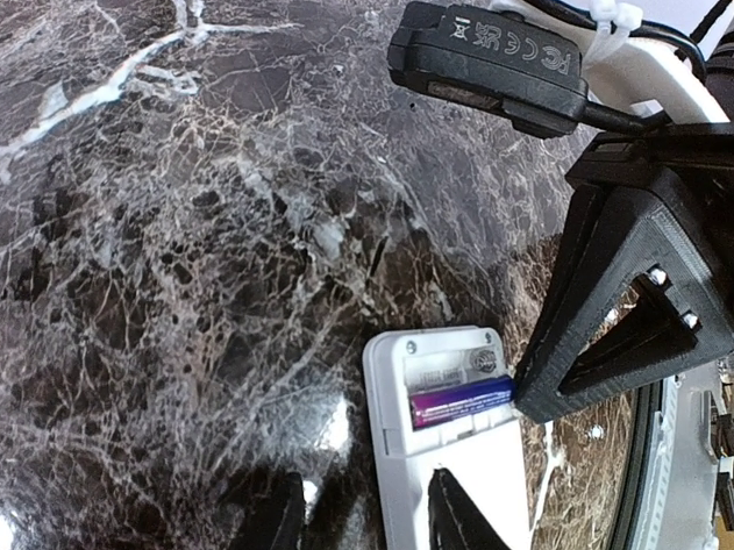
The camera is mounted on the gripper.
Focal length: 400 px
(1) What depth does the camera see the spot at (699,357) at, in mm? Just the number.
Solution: 94
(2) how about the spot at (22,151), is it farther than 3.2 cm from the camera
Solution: yes
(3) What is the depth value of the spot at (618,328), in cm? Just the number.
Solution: 12.7
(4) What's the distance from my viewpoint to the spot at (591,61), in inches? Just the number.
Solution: 3.5
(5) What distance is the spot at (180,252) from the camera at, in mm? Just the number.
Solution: 96
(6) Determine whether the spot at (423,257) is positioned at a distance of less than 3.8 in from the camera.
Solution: no
